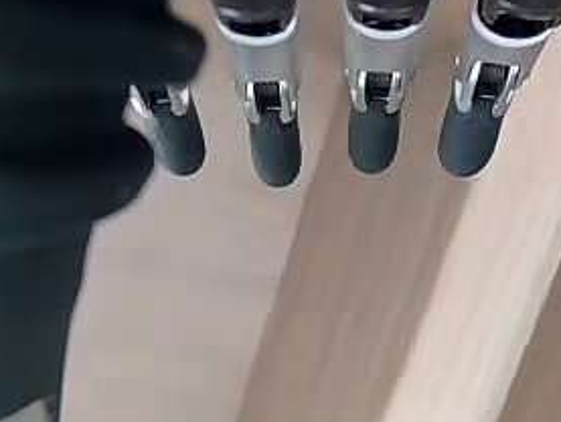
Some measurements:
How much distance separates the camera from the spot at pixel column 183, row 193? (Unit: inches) The depth is 24.1 in.
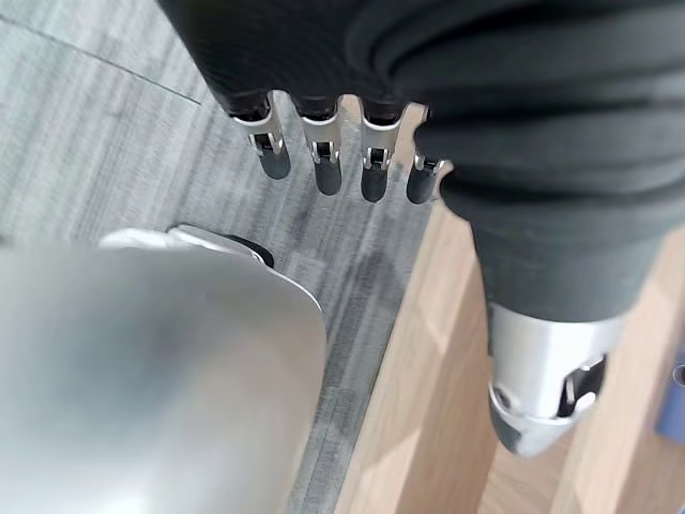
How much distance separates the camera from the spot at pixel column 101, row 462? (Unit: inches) The depth is 4.0 in.
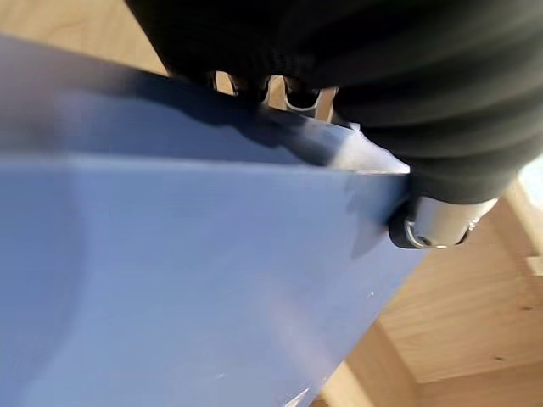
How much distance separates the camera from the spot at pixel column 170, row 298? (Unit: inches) The depth is 2.5 in.
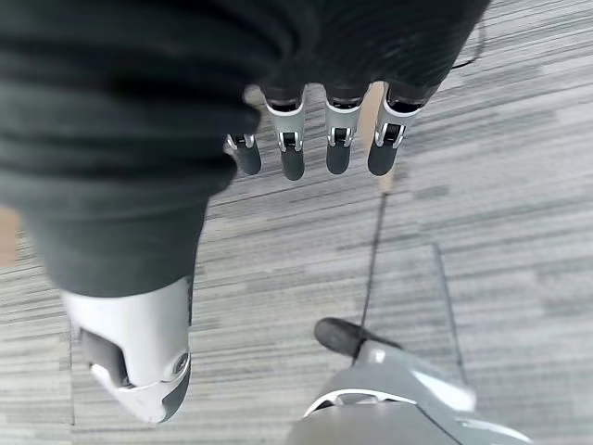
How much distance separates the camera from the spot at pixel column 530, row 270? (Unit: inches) The depth is 20.6 in.
